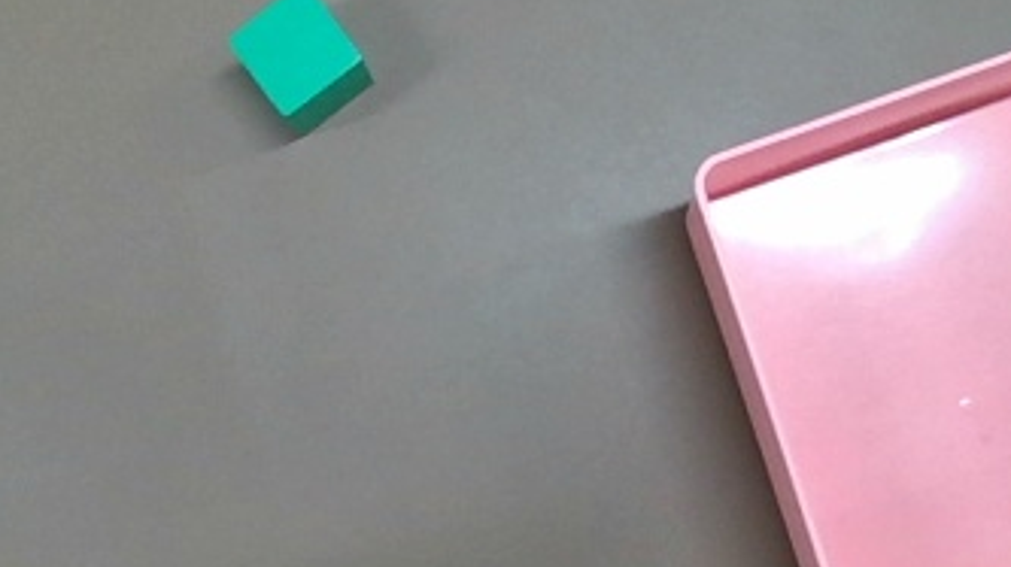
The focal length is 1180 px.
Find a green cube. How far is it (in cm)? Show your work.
Pixel: (296, 46)
Opposite edges: (266, 9), (337, 107)
Size in the image = sqrt((337 - 266)^2 + (107 - 9)^2) = 121 px
True size: about 5.8 cm
Distance from the camera = focal length * true size / size in the image = 1180 * 5.8 / 121 = 56.6 cm
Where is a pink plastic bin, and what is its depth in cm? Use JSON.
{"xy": [1003, 289], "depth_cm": 62.2}
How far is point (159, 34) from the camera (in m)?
0.622
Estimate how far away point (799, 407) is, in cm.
63.0
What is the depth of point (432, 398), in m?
0.635
